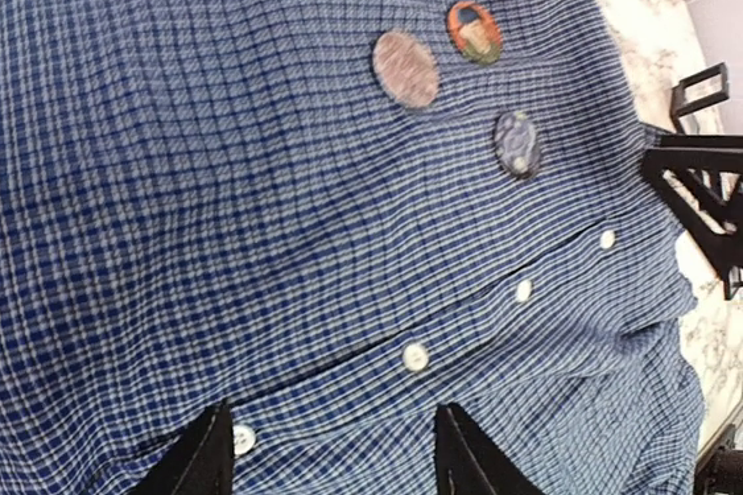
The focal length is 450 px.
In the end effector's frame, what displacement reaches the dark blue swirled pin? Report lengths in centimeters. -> right 11.3, then up 1.5, then forward 18.7
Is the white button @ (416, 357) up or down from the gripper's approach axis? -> down
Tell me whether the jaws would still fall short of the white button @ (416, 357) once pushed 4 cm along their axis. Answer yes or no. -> yes
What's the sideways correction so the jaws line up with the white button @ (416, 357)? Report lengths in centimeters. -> right 3.9
